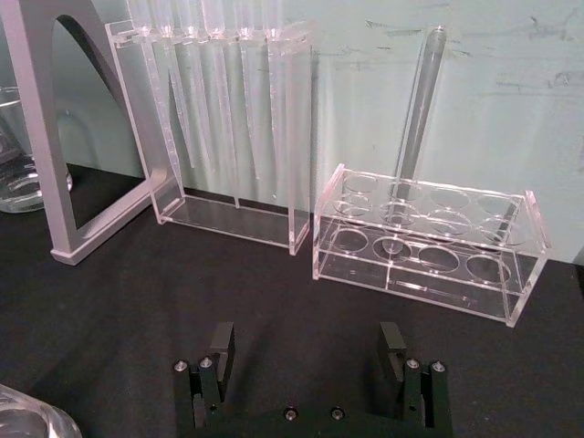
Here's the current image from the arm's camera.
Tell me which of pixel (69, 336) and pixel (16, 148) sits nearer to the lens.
pixel (69, 336)
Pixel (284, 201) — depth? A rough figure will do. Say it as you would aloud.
thirty-nine centimetres
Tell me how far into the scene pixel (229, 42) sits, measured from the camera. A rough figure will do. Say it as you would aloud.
twenty-six centimetres
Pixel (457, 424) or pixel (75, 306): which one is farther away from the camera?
pixel (75, 306)
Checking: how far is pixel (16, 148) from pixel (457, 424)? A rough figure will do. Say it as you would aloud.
forty-seven centimetres
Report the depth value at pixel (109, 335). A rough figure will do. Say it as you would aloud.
twenty-six centimetres
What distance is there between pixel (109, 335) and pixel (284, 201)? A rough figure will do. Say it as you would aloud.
twenty-one centimetres
